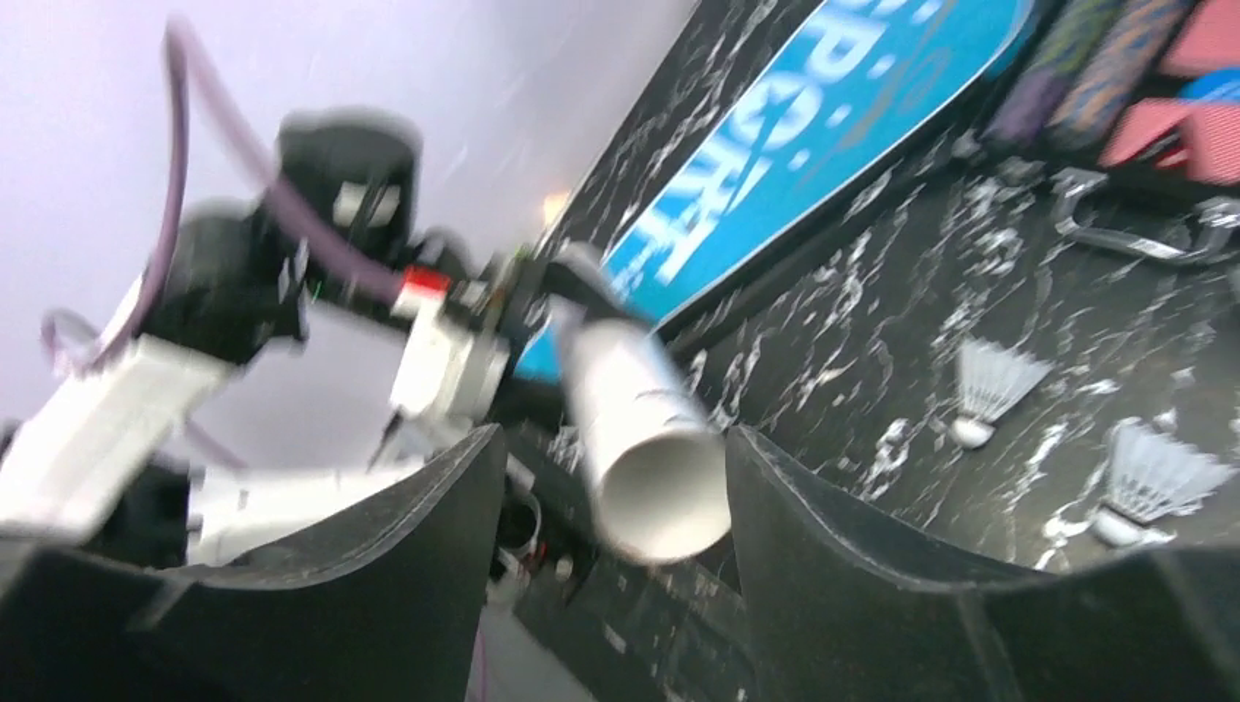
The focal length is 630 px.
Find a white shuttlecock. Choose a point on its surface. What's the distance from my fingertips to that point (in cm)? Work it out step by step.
Where the fingertips would meet: pixel (614, 442), depth ≈ 14.9 cm
White shuttlecock: pixel (1000, 372), depth ≈ 47.0 cm
Ahead = object depth − fingertip depth = 47.0 − 14.9 = 32.1 cm
Right of the fingertips ≈ 28.6 cm
Down from the fingertips ≈ -0.9 cm
Distance = √(ahead² + right² + down²) = √(32.1² + 28.6² + (-0.9)²) = 43.0 cm
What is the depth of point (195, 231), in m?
0.348
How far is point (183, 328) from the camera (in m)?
0.343
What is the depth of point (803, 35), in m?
0.745
